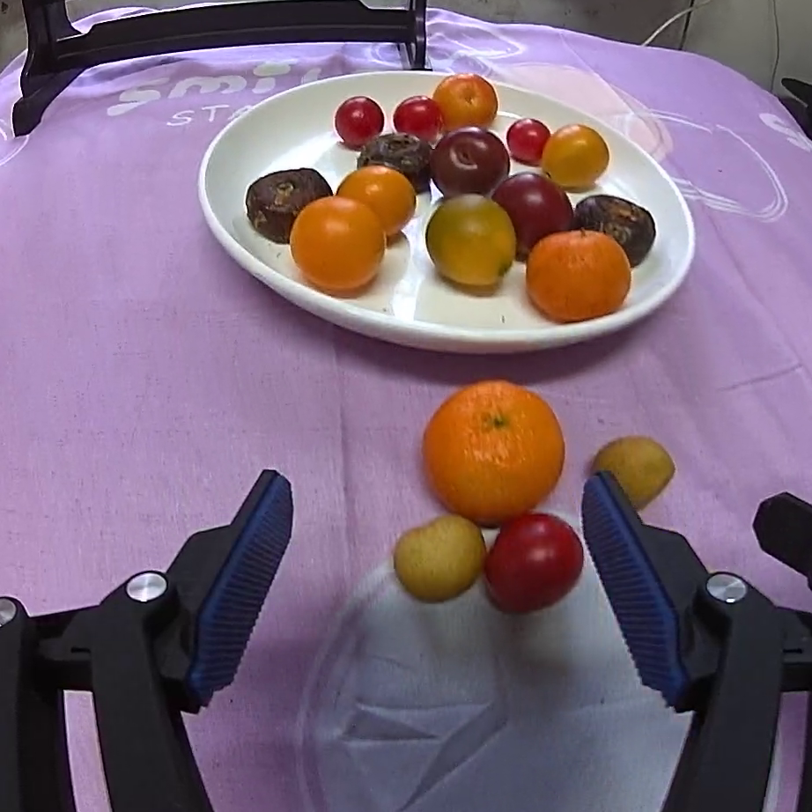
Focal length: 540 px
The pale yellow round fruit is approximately 2.8 cm in width.
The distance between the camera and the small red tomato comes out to 14.3 cm.
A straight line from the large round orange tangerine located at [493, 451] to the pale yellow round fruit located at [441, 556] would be 3.4 cm long.
